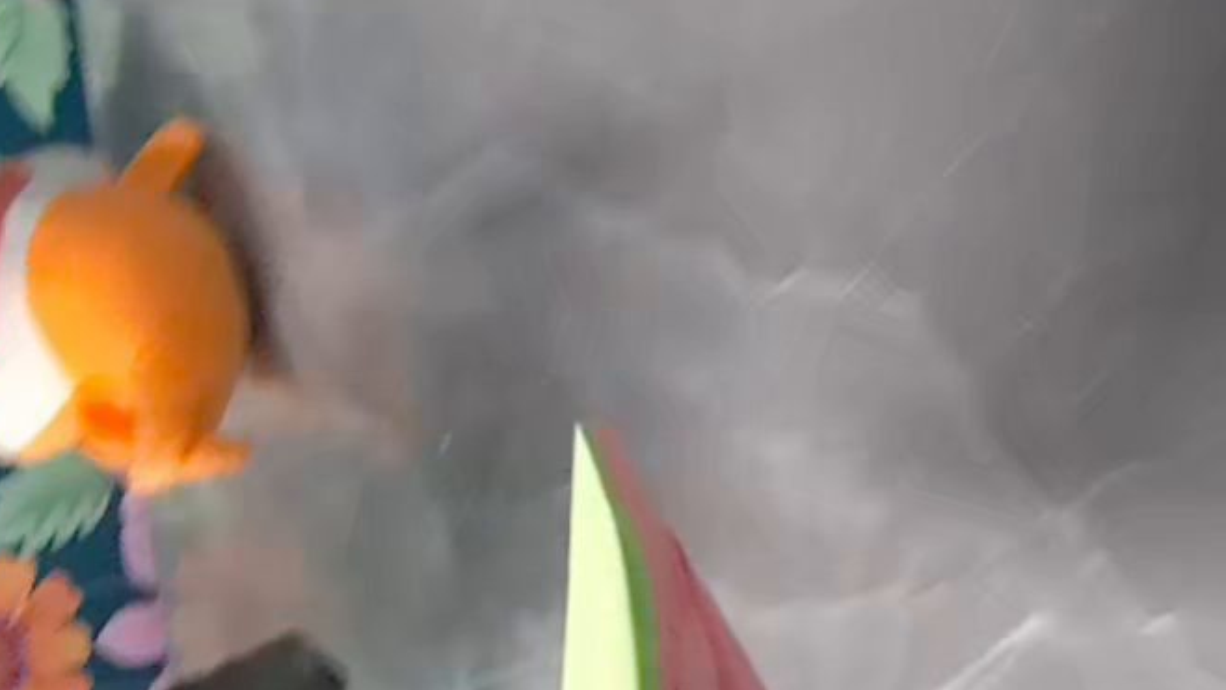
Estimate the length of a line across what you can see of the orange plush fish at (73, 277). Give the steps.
Actual size: about 13.8 cm
Edges: (43, 155), (122, 477)
Size in pixels = sqrt((122 - 43)^2 + (477 - 155)^2) = 332 px
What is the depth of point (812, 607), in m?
0.228
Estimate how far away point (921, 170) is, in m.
0.196
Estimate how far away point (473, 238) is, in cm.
32.2
